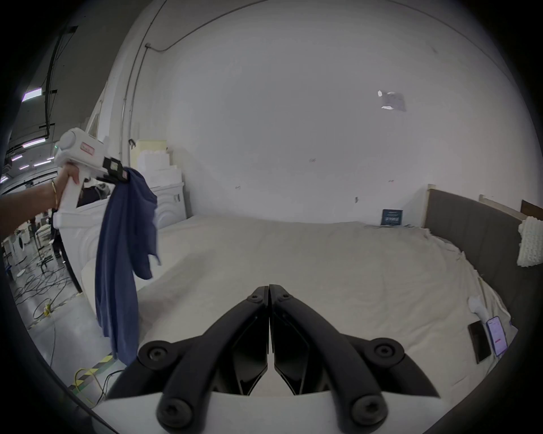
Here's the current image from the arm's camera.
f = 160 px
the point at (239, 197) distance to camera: 1377 millimeters
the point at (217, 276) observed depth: 565 millimeters
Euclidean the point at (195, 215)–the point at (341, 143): 1543 millimeters
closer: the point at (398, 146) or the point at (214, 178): The point at (398, 146)
